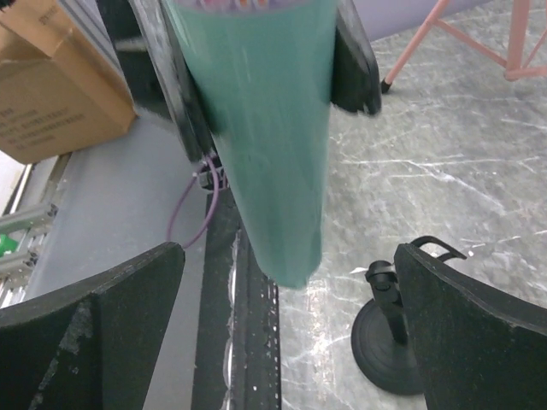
Tell me how far the end effector's fingertips are from the black stand at pixel x=381, y=346.
Answer: 319 millimeters
